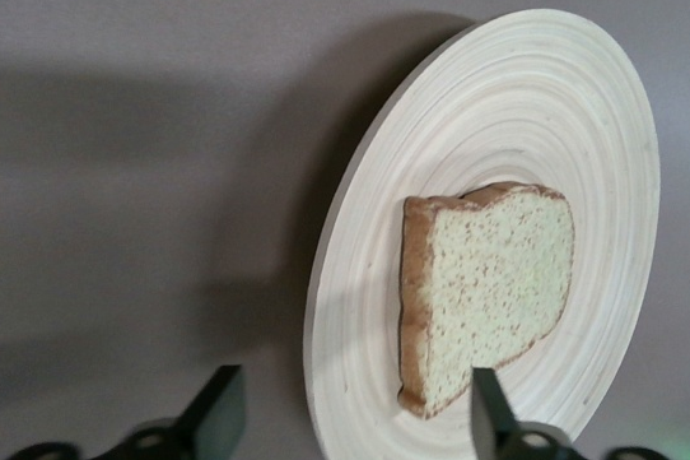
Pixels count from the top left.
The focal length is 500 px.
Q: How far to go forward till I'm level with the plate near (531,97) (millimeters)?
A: about 126 mm
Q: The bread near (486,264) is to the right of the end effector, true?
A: yes
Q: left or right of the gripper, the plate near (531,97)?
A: right
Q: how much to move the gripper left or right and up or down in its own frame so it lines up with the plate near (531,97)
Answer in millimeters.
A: right: 92 mm and up: 120 mm
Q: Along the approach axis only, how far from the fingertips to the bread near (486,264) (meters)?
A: about 0.111 m
